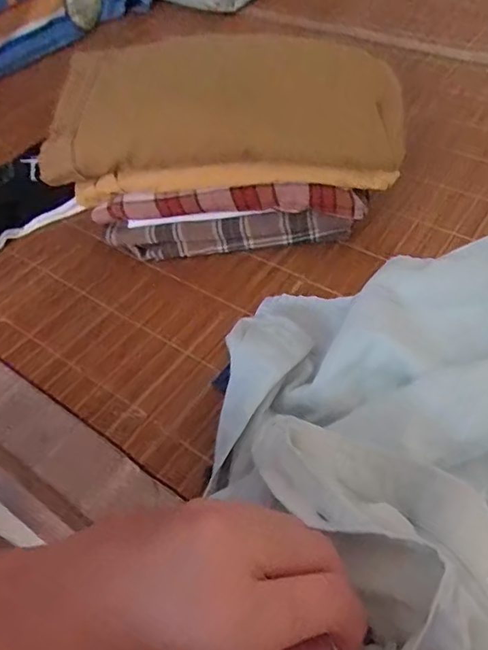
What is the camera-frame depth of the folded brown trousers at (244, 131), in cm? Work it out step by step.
Edges: (49, 126), (403, 105)
Actual size across the line of sight ≈ 33.9 cm
Size in pixels = √((403 − 49)² + (126 − 105)²) = 355 px
Focal length ≈ 500 px
Depth = focal length × actual size / size in pixels = 500 × 33.9 / 355 = 47.7 cm
